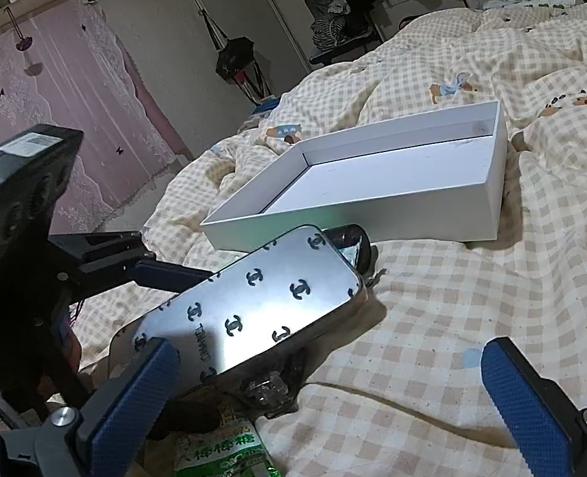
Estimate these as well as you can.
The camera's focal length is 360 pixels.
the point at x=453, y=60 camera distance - 44 centimetres
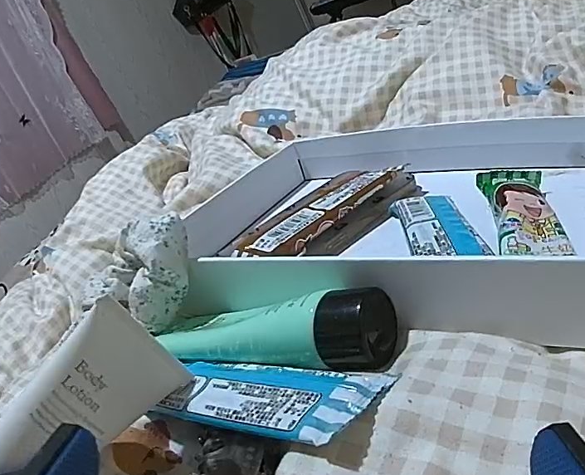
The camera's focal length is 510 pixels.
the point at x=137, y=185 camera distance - 58 centimetres
